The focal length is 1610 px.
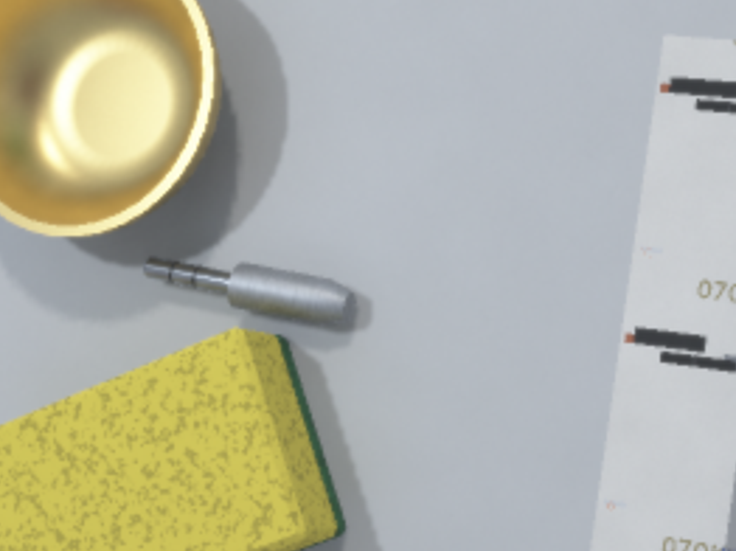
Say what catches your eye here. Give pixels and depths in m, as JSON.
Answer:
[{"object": "sponge", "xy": [153, 484], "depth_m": 0.440}, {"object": "plug", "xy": [265, 290], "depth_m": 0.453}, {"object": "bowl", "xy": [85, 88], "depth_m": 0.492}]

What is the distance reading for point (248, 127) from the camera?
47.5cm

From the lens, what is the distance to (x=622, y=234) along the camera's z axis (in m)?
0.431

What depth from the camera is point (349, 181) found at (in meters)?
0.462

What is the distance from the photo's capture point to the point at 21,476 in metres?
0.455

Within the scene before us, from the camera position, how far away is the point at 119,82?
1.602 ft

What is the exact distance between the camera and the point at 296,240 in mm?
466

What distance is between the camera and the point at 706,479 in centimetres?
41.5

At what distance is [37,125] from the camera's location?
494 millimetres
